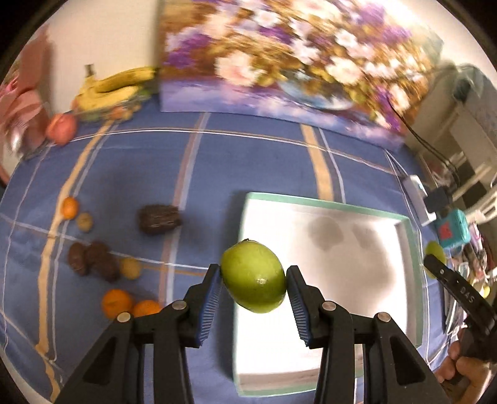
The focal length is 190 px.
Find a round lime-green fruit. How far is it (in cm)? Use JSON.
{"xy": [253, 277], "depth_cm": 10.1}
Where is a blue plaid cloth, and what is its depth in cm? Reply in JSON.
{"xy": [193, 162], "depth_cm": 26.9}
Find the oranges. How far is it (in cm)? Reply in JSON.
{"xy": [117, 303], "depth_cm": 14.9}
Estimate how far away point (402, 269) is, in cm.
24.5
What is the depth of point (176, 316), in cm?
6.7
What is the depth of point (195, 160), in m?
0.271
